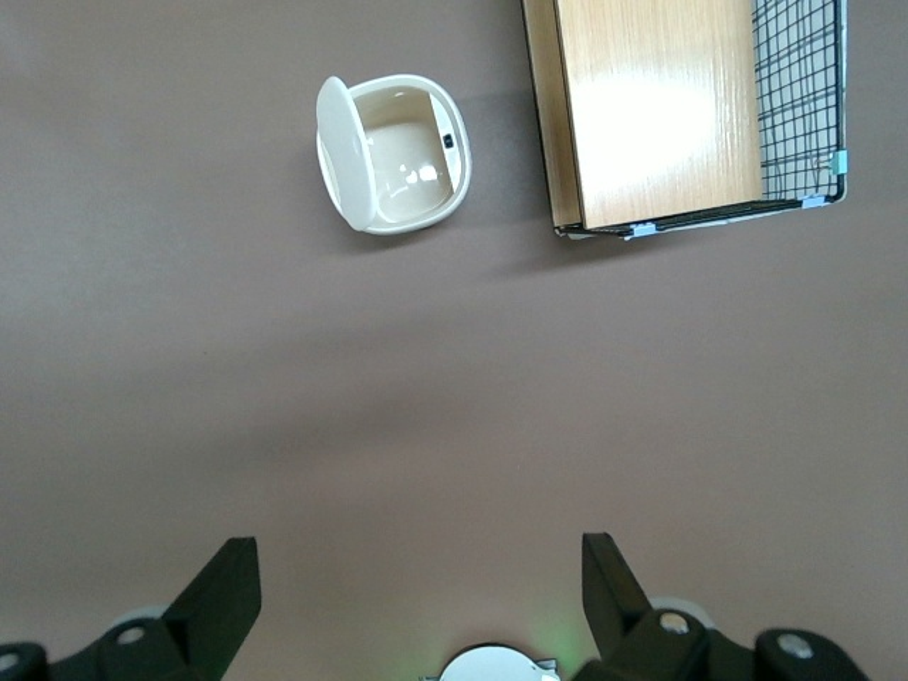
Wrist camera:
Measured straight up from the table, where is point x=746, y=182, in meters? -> 0.171 m
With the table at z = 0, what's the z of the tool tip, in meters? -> 0.504 m
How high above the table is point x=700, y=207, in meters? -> 0.172 m
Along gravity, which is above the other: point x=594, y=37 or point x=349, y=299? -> point x=594, y=37
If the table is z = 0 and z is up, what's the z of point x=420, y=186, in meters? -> 0.020 m
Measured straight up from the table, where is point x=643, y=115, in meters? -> 0.173 m
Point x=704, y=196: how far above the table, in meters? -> 0.171 m
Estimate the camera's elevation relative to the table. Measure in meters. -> 0.647 m
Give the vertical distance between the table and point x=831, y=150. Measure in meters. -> 0.249 m
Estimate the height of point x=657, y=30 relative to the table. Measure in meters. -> 0.174 m
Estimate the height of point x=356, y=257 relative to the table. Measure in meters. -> 0.000 m
